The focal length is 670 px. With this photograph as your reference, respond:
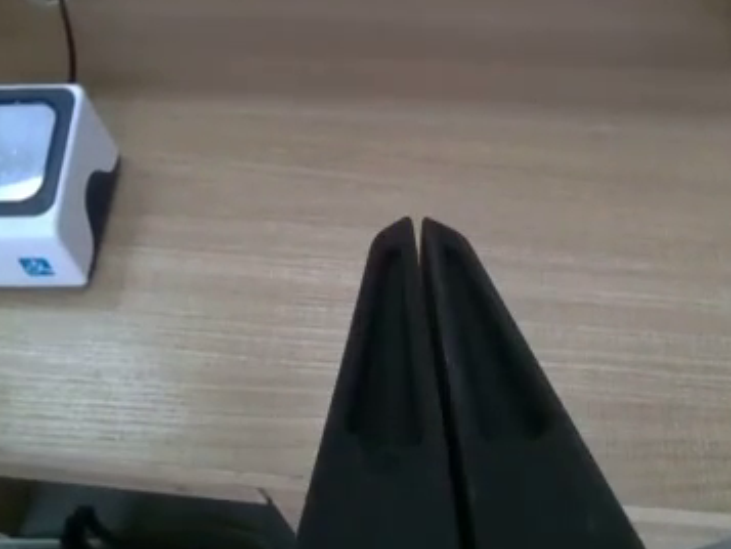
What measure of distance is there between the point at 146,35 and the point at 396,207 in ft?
0.831

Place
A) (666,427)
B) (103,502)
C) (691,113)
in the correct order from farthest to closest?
1. (103,502)
2. (691,113)
3. (666,427)

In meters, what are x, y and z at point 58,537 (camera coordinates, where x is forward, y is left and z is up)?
(0.981, 0.450, -0.387)

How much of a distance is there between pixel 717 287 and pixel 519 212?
12.9 cm

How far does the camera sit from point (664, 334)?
0.399m

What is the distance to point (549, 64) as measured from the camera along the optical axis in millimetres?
506

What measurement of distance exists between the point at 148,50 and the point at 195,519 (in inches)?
28.37

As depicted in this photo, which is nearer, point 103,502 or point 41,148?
point 41,148

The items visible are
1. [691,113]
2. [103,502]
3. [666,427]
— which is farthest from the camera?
[103,502]

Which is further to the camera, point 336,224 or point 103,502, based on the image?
point 103,502

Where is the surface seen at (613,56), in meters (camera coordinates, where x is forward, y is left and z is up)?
(0.510, -0.188, 0.165)

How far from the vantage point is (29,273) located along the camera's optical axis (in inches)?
15.59

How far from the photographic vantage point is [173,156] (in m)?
0.459

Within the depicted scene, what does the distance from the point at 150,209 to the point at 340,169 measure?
0.418ft

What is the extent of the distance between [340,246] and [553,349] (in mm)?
142

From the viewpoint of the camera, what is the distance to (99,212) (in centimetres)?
42.3

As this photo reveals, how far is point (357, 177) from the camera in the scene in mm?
451

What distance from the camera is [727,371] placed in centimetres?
38.8

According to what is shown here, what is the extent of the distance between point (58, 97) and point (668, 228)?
15.35 inches

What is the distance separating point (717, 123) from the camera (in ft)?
1.574

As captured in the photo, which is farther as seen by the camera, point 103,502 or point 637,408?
point 103,502

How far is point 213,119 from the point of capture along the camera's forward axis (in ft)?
1.562

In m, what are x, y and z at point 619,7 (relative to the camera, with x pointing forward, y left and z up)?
(0.539, -0.204, 0.214)
